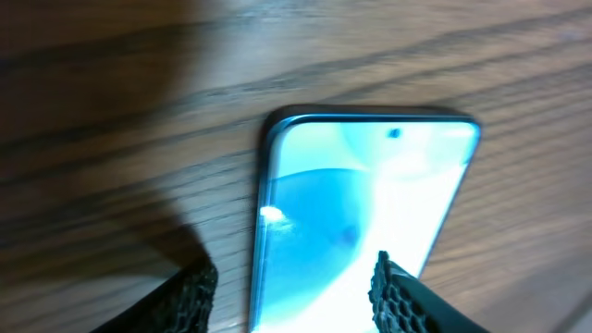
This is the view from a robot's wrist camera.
### sideways move needed to align with the phone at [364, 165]? Report lengths in metres.
0.021 to the right

### Forward gap along the tool axis between gripper tips and the phone? Report lengths in metres. Leave out the unit.
0.010

